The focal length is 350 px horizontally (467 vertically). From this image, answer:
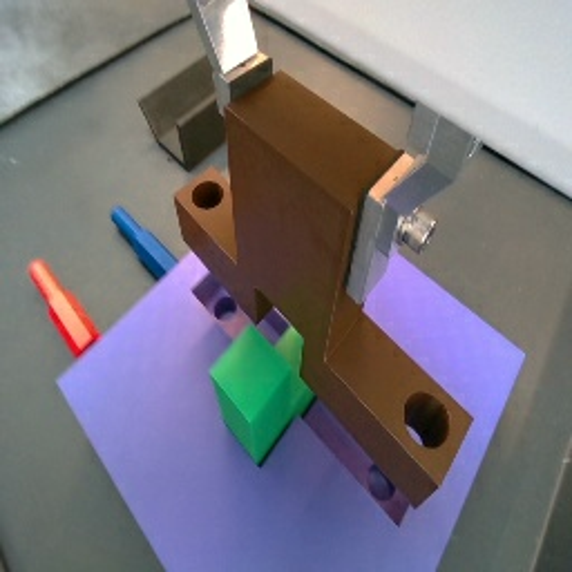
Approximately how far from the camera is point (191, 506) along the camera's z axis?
199 millimetres

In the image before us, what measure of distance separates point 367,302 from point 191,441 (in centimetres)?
14.3

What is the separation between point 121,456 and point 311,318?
0.139 meters

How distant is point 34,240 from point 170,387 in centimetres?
24.1

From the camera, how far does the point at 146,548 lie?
236mm

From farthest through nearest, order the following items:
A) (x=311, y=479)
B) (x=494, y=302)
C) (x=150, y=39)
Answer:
(x=150, y=39) > (x=494, y=302) > (x=311, y=479)

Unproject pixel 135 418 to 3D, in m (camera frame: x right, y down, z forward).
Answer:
(-0.092, 0.062, 0.222)

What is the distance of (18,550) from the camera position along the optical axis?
236 mm

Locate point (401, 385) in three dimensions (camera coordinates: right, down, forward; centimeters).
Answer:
(5.7, 3.4, 16.3)

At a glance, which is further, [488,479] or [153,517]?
[488,479]

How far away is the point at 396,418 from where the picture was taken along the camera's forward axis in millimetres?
155

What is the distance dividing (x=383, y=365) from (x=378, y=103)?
0.373 meters

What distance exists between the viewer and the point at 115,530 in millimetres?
241

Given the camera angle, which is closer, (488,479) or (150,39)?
(488,479)

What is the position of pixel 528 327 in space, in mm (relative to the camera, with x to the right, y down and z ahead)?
(224, 26, 311)

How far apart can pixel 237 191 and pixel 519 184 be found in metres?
0.378

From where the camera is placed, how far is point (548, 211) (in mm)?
373

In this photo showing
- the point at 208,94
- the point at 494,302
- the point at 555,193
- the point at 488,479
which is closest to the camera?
the point at 488,479

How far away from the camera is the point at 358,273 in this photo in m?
0.130

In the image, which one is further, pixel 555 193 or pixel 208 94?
pixel 208 94

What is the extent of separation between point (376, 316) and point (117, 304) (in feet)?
0.764

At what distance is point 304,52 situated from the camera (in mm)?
525

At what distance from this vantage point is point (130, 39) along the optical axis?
0.523 metres
